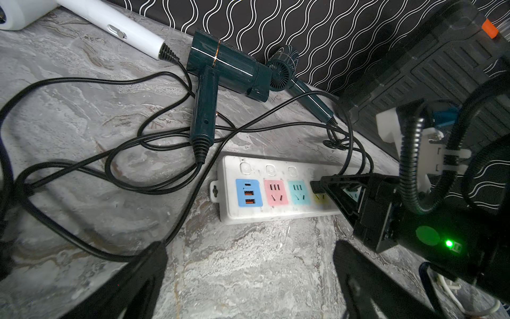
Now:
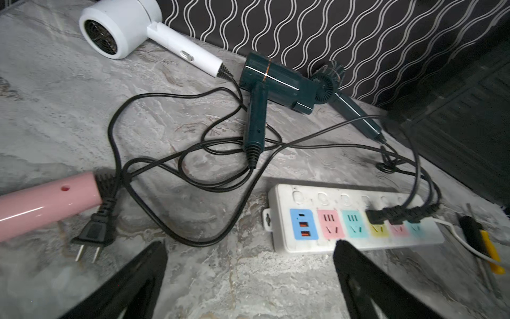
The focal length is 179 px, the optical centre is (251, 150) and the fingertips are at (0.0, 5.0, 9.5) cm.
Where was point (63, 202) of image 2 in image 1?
out of view
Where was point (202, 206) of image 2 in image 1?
[140, 212]
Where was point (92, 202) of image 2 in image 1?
out of view
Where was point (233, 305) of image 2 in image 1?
[179, 317]
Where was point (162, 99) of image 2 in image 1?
[83, 86]
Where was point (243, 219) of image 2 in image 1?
[191, 220]
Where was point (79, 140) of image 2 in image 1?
out of view
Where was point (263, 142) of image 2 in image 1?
[212, 133]
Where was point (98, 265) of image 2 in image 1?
out of view
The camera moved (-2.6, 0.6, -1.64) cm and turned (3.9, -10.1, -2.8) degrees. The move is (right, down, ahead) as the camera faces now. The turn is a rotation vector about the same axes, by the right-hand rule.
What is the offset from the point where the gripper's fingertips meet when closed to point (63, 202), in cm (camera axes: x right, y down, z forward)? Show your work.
In image 1: out of view, so can't triangulate
Depth by eye ~ 15.1 cm
Right of the camera ~ -15.9 cm
Down from the camera ~ 4.2 cm
From the fingertips = (right, down, depth) - fingertips = (-15.9, 4.2, 15.1) - (0.0, 5.0, 9.5) = (-15.9, -0.8, 5.6) cm
Between the fingers? no
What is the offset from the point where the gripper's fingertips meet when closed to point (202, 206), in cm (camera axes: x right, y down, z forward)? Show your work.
In image 1: (140, 212)
Lens distortion: small
With the camera's turn undone = (140, 212) rotated by (-3.9, 10.1, 2.8) degrees = (175, 215)
Shift in x = 175 - 202 = -27 px
Pixels from centre = 175 - 251 = -76 px
Depth = (focal length * move right - pixels from centre * move ahead) / shift = (179 * (-2.6) - (-76) * (-1.64)) / (-27) = (-465.4 - 124.64) / (-27) = -590.04 / (-27) = 21.9 cm
Right of the camera ~ -6.0 cm
Down from the camera ~ 6.4 cm
From the fingertips = (right, down, depth) - fingertips = (-6.0, 6.4, 21.9) - (0.0, 5.0, 9.5) = (-6.0, 1.4, 12.4) cm
Between the fingers? no
